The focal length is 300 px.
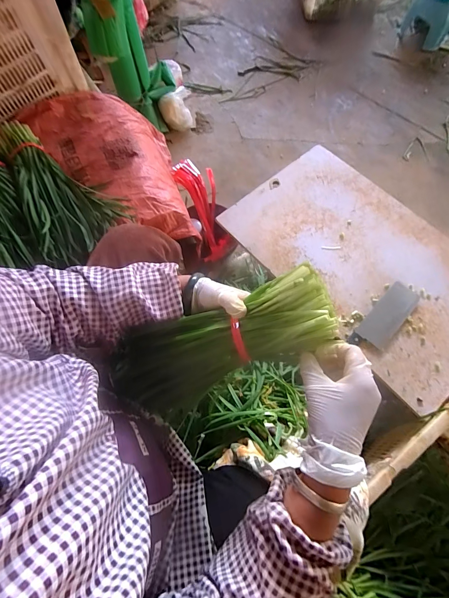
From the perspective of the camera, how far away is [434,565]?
2.160 ft

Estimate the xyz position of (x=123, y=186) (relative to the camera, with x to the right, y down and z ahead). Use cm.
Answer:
(-23.2, -26.1, 70.3)

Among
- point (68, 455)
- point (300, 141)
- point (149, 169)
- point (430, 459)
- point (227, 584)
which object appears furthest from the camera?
point (300, 141)

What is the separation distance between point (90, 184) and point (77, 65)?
0.366 metres

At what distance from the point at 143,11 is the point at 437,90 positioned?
1434mm

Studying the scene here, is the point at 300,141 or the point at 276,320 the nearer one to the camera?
the point at 276,320

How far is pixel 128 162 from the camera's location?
2.447 feet

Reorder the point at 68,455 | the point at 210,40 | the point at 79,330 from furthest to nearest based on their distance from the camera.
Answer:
1. the point at 210,40
2. the point at 79,330
3. the point at 68,455

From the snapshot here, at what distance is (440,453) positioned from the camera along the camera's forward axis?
2.804 ft

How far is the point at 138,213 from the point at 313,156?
1.832 ft

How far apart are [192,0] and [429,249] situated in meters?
2.215

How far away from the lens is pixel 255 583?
29.1 centimetres

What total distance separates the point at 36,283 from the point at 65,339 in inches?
3.34

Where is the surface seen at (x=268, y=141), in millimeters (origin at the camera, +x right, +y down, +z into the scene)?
(202, -717, 1384)

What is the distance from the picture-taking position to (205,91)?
1.551m

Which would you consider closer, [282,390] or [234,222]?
[282,390]

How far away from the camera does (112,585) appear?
223 mm

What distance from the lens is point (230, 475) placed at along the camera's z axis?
51.9 centimetres

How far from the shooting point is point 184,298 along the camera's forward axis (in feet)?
1.463

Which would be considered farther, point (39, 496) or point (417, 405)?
point (417, 405)

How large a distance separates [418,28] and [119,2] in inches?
64.71

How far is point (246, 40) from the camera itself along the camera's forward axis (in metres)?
1.765

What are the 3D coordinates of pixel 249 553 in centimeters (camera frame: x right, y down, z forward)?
(2.6, 26.8, 32.0)
